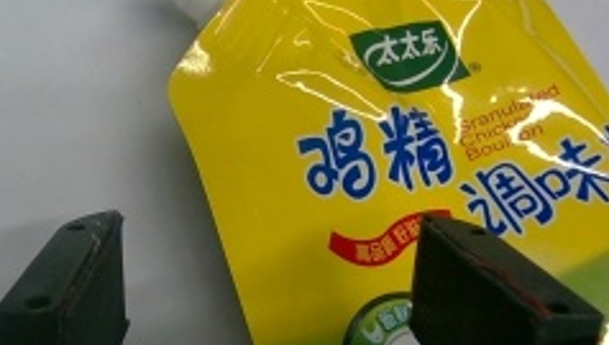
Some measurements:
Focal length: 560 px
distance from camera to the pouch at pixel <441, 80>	16cm
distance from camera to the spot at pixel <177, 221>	12cm
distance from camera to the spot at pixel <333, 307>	11cm
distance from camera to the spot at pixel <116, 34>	14cm
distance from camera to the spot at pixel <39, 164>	11cm
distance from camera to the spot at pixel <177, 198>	13cm
